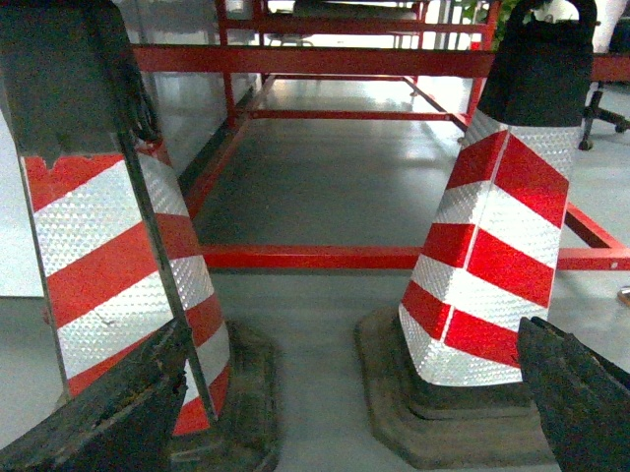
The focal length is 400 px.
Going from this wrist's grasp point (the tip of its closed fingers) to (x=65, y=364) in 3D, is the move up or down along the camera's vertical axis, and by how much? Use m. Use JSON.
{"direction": "down", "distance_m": 0.117}

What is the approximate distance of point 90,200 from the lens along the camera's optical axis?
403mm

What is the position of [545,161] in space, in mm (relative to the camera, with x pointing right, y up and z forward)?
(278, 105, 497)

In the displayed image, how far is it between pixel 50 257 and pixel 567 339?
0.481m

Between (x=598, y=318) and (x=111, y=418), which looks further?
(x=598, y=318)

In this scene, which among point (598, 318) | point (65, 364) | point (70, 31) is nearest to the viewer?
point (70, 31)

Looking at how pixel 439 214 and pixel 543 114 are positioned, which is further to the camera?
pixel 439 214

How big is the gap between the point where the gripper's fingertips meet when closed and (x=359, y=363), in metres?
0.737

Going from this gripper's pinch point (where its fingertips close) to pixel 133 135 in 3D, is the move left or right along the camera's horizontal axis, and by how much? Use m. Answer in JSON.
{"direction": "left", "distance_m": 0.199}

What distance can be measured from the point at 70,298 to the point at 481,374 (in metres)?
0.586

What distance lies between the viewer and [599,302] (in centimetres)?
98.2

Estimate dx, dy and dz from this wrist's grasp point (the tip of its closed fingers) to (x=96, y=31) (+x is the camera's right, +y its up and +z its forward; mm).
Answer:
(-211, 214, 254)

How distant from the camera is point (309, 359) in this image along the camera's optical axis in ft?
2.655

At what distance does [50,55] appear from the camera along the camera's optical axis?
0.353 meters

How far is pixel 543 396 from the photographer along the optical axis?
0.315 feet

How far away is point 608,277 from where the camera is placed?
1.070 metres

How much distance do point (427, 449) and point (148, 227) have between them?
20.78 inches

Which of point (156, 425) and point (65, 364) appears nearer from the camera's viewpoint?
point (156, 425)

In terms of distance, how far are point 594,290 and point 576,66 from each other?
0.770m

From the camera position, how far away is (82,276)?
433 millimetres

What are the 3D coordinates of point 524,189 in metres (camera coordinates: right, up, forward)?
(0.257, 0.072, 0.510)

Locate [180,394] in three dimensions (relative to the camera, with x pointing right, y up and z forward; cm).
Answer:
(-3.3, -3.5, 9.2)

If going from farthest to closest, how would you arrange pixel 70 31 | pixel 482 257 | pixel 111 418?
pixel 482 257 > pixel 70 31 > pixel 111 418

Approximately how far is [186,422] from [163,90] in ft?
3.402

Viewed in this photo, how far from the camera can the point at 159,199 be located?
0.447m

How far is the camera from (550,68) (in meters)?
0.453

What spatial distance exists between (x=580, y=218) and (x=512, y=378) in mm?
642
